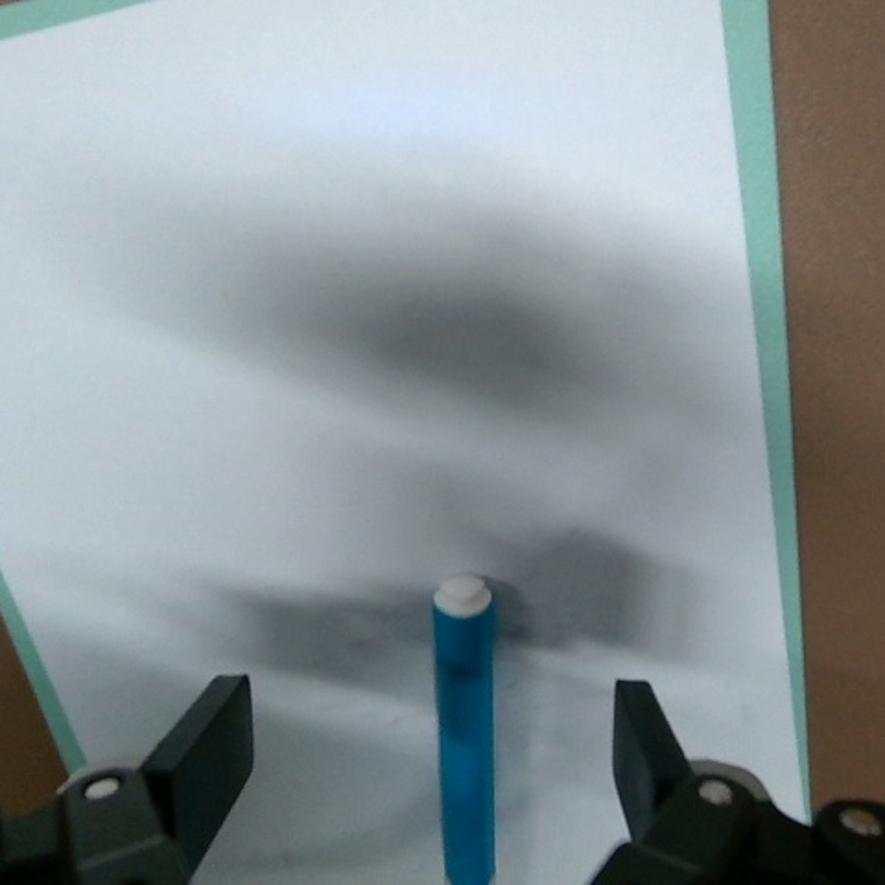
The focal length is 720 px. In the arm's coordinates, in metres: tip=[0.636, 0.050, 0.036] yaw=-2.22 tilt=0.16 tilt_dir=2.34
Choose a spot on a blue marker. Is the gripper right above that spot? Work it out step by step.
Blue marker: pixel (465, 723)
Where the gripper would land: (445, 647)
Offset right in the image ≈ 0.005 m
Offset up in the image ≈ -0.024 m
Image right, in the arm's axes = (cos(yaw), sin(yaw)) = (cos(-2.22), sin(-2.22)) = (-0.605, -0.797)
Image up, in the arm's axes = (-sin(yaw), cos(yaw)) = (0.797, -0.605)
Move = offset right × image right + offset up × image up = 0.005 × (-0.605, -0.797) + (-0.024) × (0.797, -0.605) = (-0.022, 0.011) m
Target = tip + move = (0.636, 0.050) + (-0.022, 0.011) = (0.614, 0.061) m
Distance to move = √((-0.022)² + 0.011²) = 0.025 m
Lined up (within 0.02 m)? 0.025 ≥ 0.02, so no
